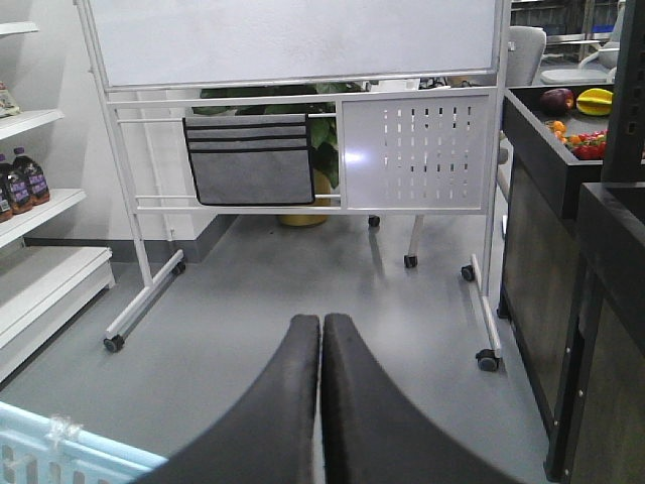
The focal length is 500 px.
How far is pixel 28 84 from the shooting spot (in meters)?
1.98

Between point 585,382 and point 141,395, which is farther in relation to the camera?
point 141,395

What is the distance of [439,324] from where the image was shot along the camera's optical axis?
167.6 cm

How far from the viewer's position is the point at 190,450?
0.07m

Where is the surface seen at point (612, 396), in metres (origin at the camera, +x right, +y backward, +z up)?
(0.445, -0.761, -0.258)

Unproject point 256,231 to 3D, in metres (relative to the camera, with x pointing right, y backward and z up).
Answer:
(-0.315, -2.481, -0.022)

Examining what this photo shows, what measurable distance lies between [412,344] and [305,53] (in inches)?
37.30

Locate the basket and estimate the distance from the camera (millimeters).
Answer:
(50,454), 339 millimeters

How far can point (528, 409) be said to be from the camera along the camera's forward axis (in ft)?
4.29

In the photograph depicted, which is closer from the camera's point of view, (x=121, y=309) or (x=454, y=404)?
(x=454, y=404)

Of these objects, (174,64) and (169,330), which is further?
(169,330)

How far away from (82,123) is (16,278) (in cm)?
65.1

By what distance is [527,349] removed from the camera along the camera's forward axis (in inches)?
52.24

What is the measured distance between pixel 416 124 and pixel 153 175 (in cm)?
112.9

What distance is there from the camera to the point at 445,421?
1.30 meters

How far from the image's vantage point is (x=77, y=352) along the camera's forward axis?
1683 millimetres

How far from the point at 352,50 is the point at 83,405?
50.10 inches

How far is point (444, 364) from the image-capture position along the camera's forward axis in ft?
4.90
